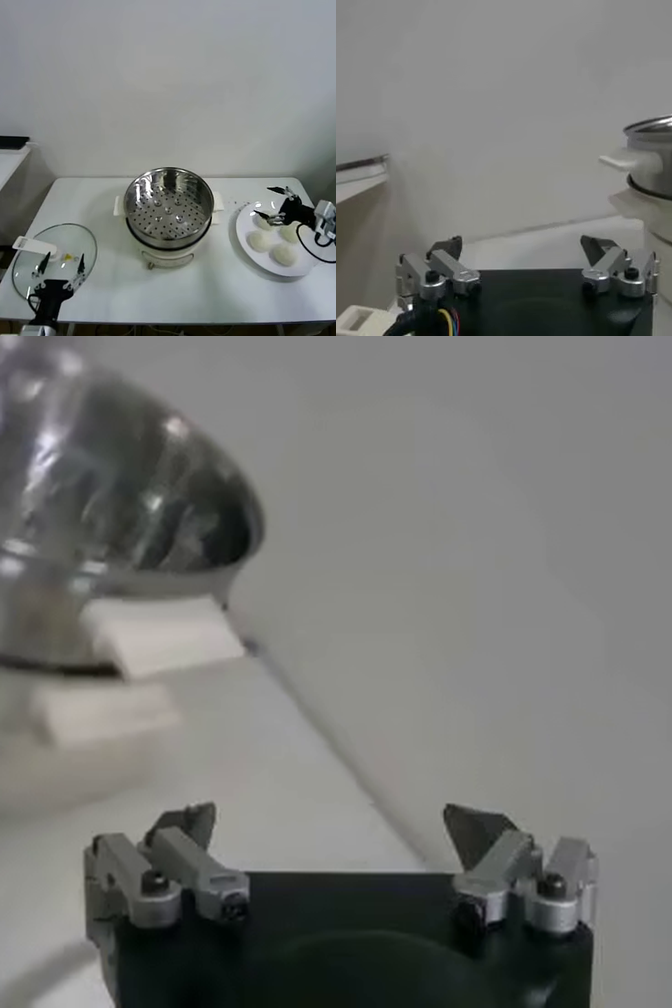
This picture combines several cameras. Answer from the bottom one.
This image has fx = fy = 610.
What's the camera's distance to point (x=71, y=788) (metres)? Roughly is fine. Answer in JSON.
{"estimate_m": 0.41}

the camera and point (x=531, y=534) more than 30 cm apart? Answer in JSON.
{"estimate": true}

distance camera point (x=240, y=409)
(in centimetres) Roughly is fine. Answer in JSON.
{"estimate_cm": 76}

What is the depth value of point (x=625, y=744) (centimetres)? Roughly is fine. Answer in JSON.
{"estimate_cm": 48}

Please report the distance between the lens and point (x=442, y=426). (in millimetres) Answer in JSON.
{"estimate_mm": 567}

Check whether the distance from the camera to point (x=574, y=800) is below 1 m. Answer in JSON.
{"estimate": true}

